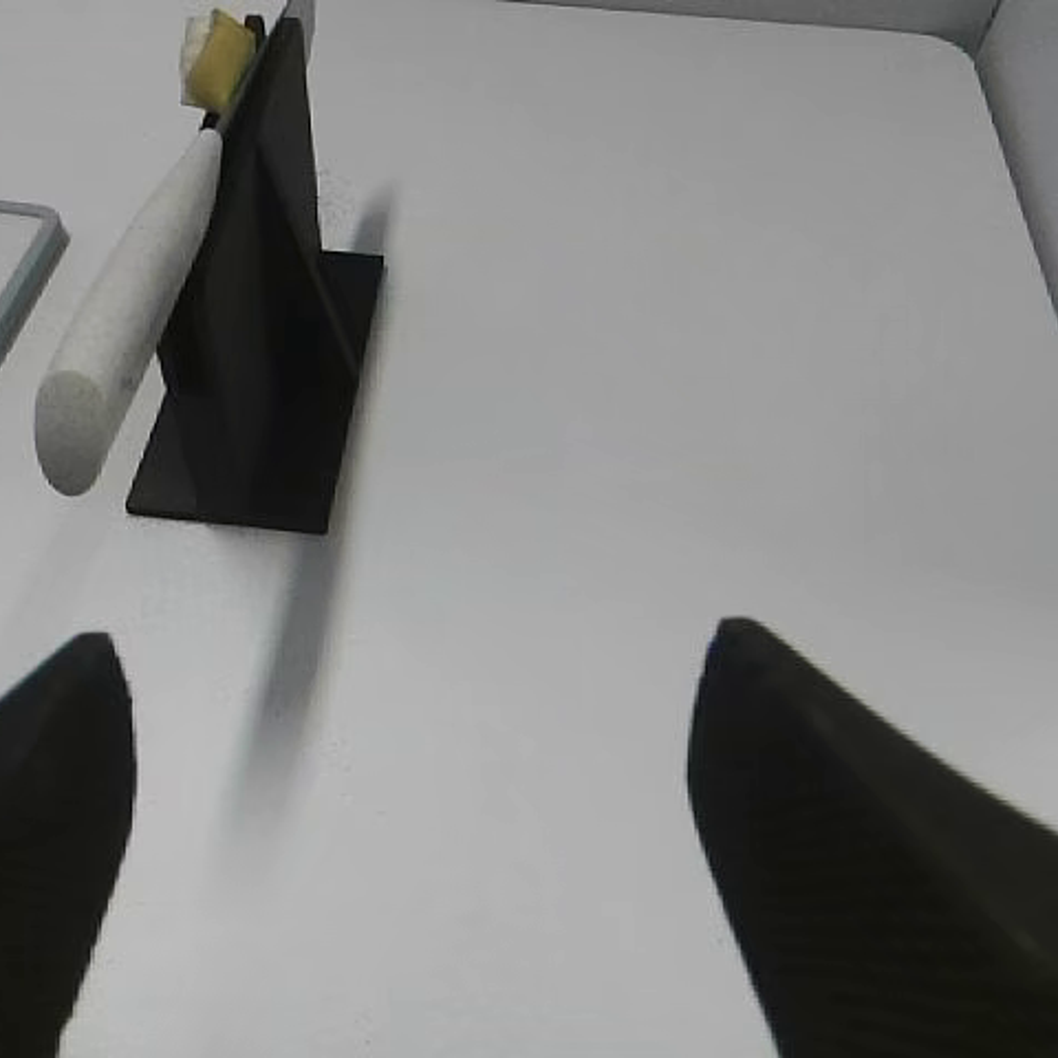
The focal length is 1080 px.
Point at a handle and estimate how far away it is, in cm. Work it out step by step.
Location: (126, 296)
Edges: (90, 290), (164, 324)
Span in pixels = √((164 - 90)² + (324 - 290)²) = 81 px
Real span ≈ 2.1 cm
Distance from the camera = focal length × real span / span in pixels = 1080 × 2.1 / 81 = 28.0 cm
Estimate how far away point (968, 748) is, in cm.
39.2
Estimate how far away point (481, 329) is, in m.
0.509
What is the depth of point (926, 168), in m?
0.590
